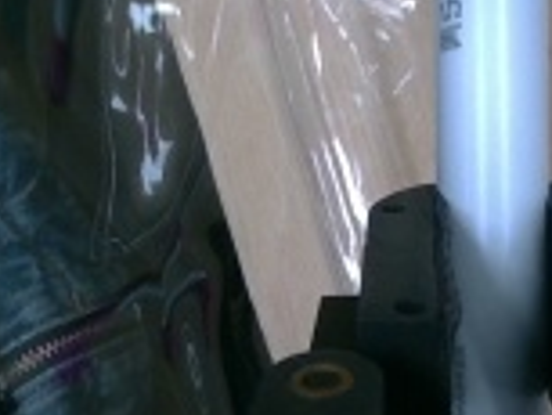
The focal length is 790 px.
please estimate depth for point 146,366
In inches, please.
10.8 inches
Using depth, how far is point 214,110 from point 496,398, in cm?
14.5 centimeters
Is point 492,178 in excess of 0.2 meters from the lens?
Nope
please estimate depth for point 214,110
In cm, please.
22.2 centimeters
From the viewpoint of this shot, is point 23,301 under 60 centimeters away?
Yep
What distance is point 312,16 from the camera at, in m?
0.210 meters
